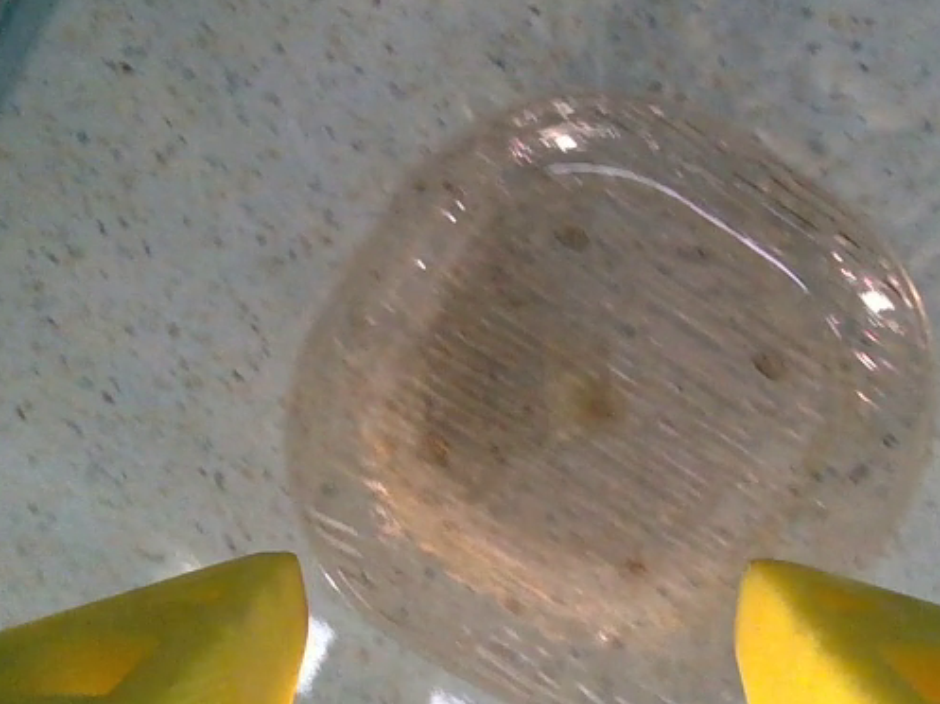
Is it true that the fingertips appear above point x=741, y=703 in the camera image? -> Yes.
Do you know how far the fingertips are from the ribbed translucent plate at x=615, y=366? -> Approximately 4.1 inches.
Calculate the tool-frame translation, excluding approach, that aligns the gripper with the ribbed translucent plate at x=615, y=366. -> 1.0 inches right, 0.9 inches down.
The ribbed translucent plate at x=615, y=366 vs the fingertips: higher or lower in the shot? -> Higher.
